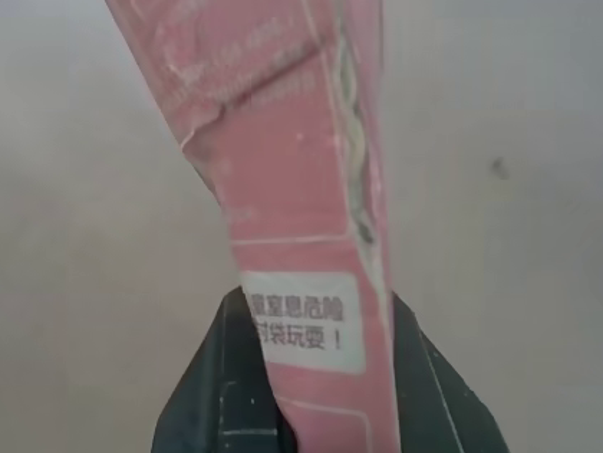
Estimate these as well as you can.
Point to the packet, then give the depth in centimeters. 280,127, 6.0 cm
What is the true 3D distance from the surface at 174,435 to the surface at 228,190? About 2.8 cm.
